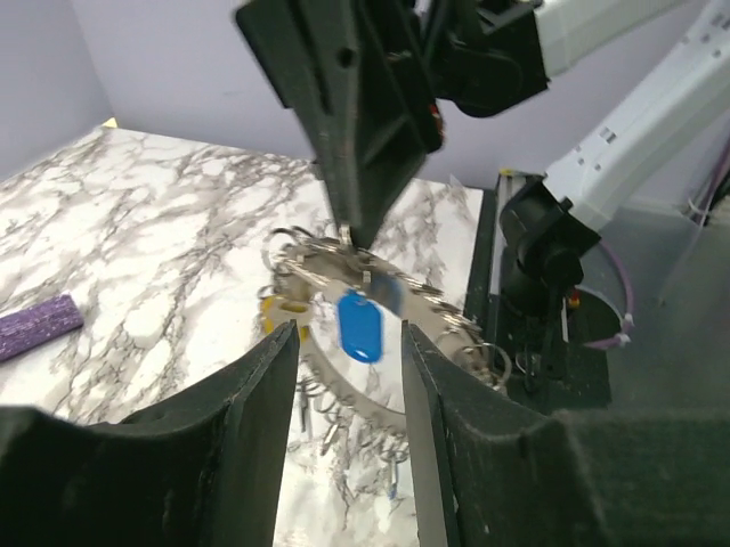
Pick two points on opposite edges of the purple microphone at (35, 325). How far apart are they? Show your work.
True size ≈ 3.7 cm
Opposite edges: (29, 308), (43, 343)
Size in the image = √((43 − 29)² + (343 − 308)²) = 38 px
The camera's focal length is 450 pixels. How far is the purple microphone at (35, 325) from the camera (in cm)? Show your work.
Depth = focal length × true size ÷ size in the image = 450 × 3.7 ÷ 38 = 43.8 cm
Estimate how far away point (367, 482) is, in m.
0.366
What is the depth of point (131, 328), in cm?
47.5
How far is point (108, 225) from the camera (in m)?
0.605
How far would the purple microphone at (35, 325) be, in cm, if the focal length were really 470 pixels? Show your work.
Depth = focal length × true size ÷ size in the image = 470 × 3.7 ÷ 38 = 45.8 cm
